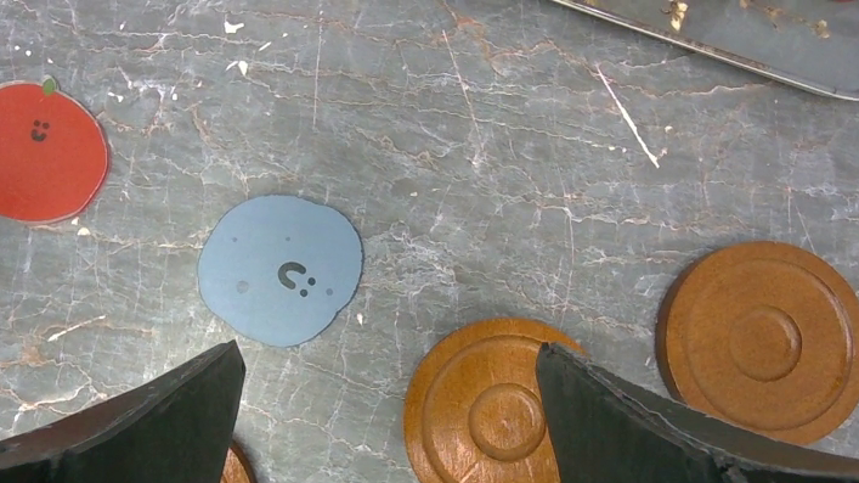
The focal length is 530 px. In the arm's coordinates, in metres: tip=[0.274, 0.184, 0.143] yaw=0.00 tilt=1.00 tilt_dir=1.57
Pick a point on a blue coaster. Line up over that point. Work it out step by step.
Blue coaster: at (281, 271)
Going straight down, the gripper lands at: (390, 353)
Error right in the picture ≈ -0.060 m
Error up in the picture ≈ 0.043 m
Picture right, in the arm's axes = (cos(yaw), sin(yaw)) = (cos(0.00), sin(0.00)) = (1.000, 0.000)
Picture up, in the arm's axes = (-sin(yaw), cos(yaw)) = (0.000, 1.000)
Move = error right × picture right + error up × picture up = -0.060 × (1.000, 0.000) + 0.043 × (0.000, 1.000) = (-0.060, 0.043) m
Target = tip + move = (0.274, 0.184) + (-0.060, 0.043) = (0.214, 0.227) m
Length of the move = √((-0.060)² + 0.043²) = 0.074 m
Lined up to begin with (within 0.02 m)? 0.074 ≥ 0.02, so no
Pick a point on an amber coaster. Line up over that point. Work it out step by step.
Amber coaster: at (495, 420)
Going straight down, the gripper lands at: (390, 353)
Error right in the picture ≈ 0.055 m
Error up in the picture ≈ -0.035 m
Picture right, in the arm's axes = (cos(yaw), sin(yaw)) = (cos(0.00), sin(0.00)) = (1.000, 0.000)
Picture up, in the arm's axes = (-sin(yaw), cos(yaw)) = (0.000, 1.000)
Move = error right × picture right + error up × picture up = 0.055 × (1.000, 0.000) + (-0.035) × (0.000, 1.000) = (0.055, -0.035) m
Target = tip + move = (0.274, 0.184) + (0.055, -0.035) = (0.329, 0.149) m
Length of the move = √(0.055² + (-0.035)²) = 0.065 m
Lined up to begin with (within 0.02 m)? 0.065 ≥ 0.02, so no
